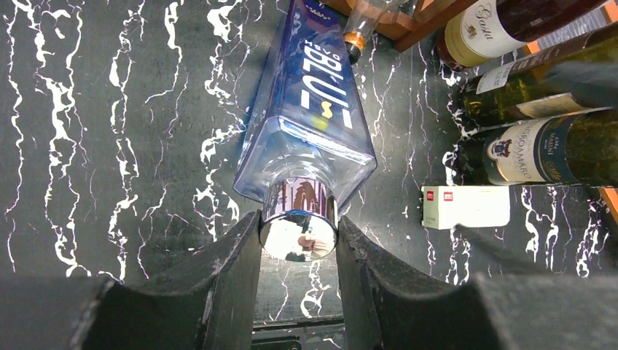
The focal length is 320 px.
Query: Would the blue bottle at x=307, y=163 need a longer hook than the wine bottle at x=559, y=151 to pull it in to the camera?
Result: no
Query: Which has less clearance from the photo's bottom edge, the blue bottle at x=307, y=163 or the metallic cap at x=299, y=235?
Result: the metallic cap
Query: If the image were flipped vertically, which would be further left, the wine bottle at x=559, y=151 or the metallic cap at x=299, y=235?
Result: the metallic cap
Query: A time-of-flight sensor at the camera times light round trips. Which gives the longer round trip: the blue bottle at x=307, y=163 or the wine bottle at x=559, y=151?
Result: the wine bottle
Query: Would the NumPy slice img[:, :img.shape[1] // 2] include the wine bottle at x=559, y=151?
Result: no
